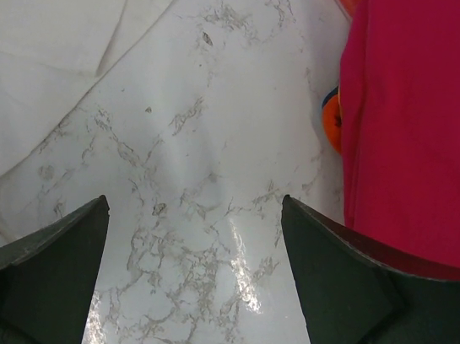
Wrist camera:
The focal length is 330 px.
side offset the white shirt at (x=22, y=50) ... 14.5 centimeters to the left.
the folded magenta shirt at (x=410, y=109) distance (gripper tips) ... 16.3 centimeters.
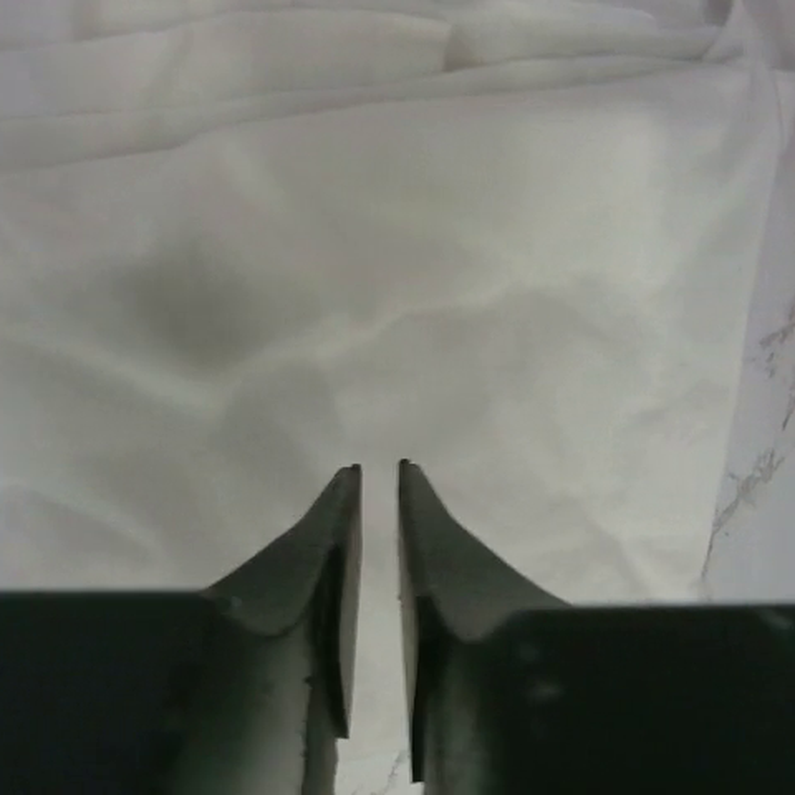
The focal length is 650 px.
side offset the white t-shirt at (x=391, y=249) ... 0.4 centimeters to the right.
